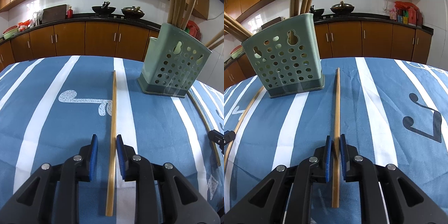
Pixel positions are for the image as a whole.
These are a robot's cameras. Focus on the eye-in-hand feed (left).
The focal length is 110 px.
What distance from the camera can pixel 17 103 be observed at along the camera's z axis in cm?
14.5

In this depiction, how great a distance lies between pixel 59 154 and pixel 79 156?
5.3 cm

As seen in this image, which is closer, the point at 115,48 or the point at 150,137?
the point at 150,137

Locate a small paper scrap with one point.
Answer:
(212, 184)

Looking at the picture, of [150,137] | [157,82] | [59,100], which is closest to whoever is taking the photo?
[150,137]

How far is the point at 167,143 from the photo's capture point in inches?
5.45

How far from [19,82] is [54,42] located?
1178mm

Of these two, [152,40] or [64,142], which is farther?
[152,40]

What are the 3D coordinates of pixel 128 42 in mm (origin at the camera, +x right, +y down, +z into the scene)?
(209, -846, 1070)

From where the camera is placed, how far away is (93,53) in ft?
3.808

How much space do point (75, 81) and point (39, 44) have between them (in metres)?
1.357

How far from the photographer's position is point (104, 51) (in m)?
1.159

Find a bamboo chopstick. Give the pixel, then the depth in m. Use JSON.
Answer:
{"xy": [113, 110], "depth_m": 0.161}

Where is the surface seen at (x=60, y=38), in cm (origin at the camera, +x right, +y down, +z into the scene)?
(-60.5, -88.3, 92.6)

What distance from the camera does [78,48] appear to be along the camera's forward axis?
1.079 m

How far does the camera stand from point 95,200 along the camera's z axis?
0.270 ft

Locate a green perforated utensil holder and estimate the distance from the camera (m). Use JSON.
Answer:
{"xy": [174, 65], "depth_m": 0.155}

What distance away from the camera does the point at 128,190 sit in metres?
0.094

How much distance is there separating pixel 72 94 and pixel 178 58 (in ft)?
0.659

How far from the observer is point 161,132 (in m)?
0.149
